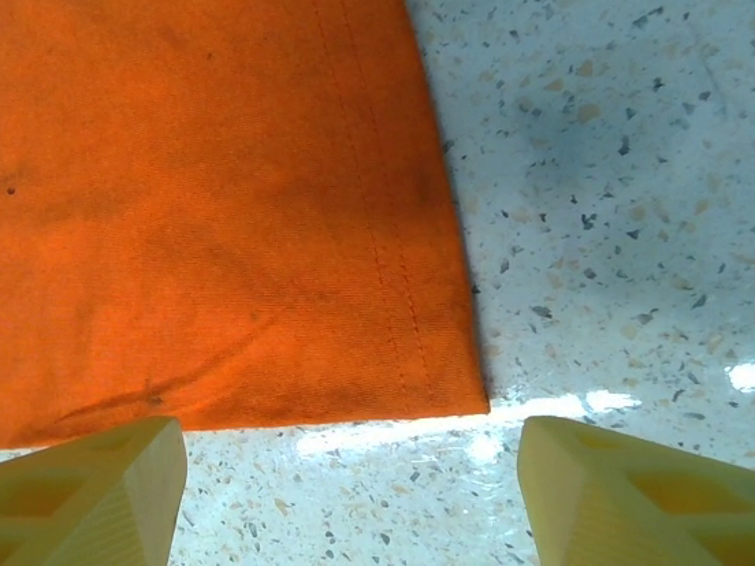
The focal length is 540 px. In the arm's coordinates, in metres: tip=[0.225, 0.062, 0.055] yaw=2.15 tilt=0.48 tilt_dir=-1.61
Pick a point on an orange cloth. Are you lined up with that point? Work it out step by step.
Orange cloth: pixel (178, 209)
Spot straight below the gripper: (418, 352)
Error right in the image ≈ -0.073 m
Error up in the image ≈ 0.033 m
Image right, in the arm's axes = (cos(yaw), sin(yaw)) = (cos(2.15), sin(2.15)) = (-0.547, 0.837)
Image up, in the arm's axes = (-sin(yaw), cos(yaw)) = (-0.837, -0.547)
Move = error right · image right + error up · image up = -0.073 · (-0.547, 0.837) + 0.033 · (-0.837, -0.547) = (0.012, -0.079) m
New position = tip + move = (0.225, 0.062) + (0.012, -0.079) = (0.237, -0.017) m
Length of the move = √(0.012² + (-0.079)²) = 0.080 m
Lined up (within 0.02 m)? 0.080 ≥ 0.02, so no
